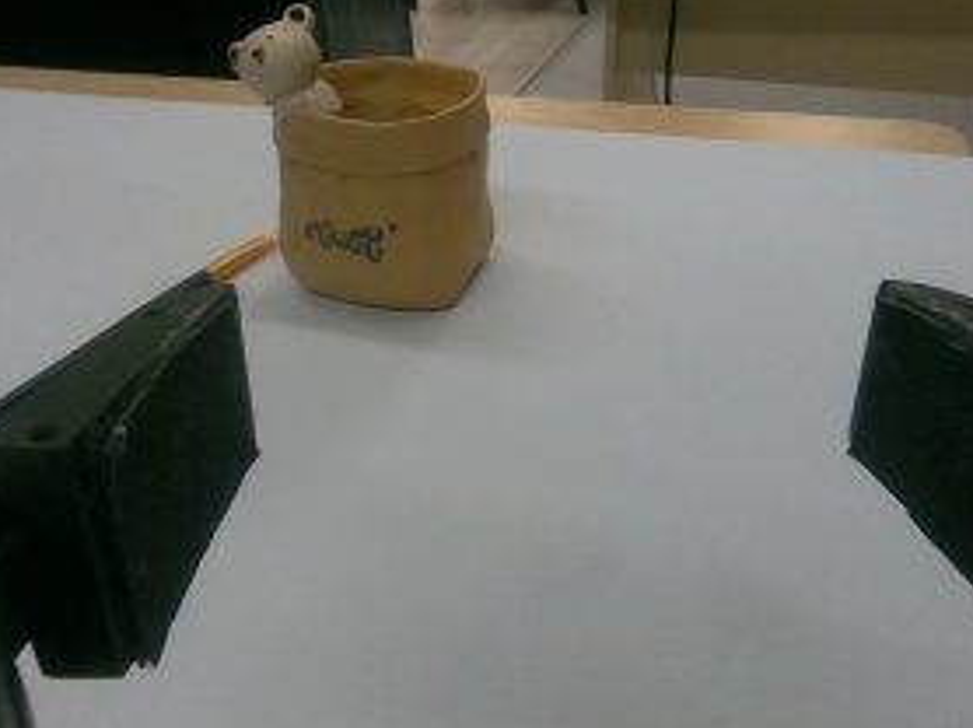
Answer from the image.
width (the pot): 8 cm
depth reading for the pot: 26 cm
